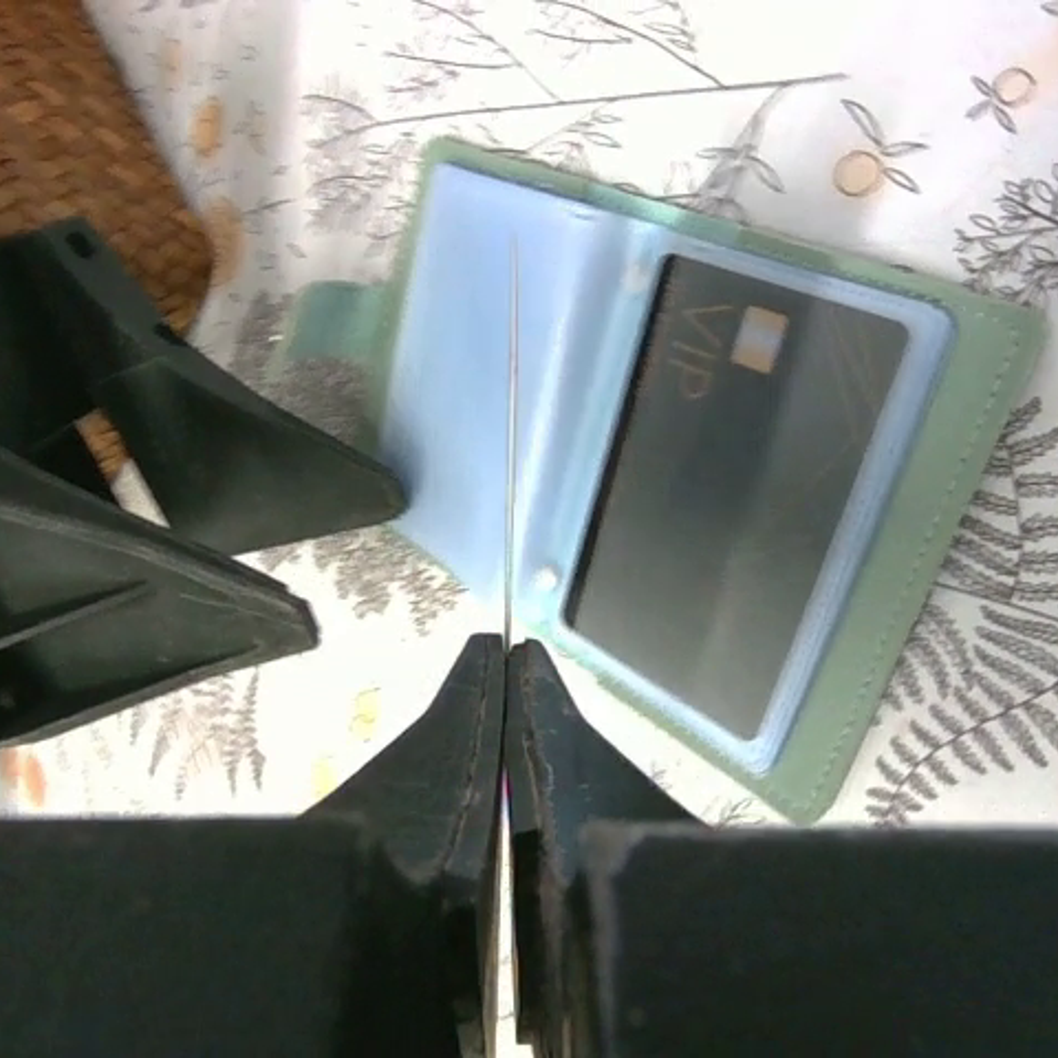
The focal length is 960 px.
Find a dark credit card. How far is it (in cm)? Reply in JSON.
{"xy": [768, 364], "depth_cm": 17.8}
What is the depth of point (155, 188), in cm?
32.2
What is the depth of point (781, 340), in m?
0.176
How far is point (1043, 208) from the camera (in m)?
0.154
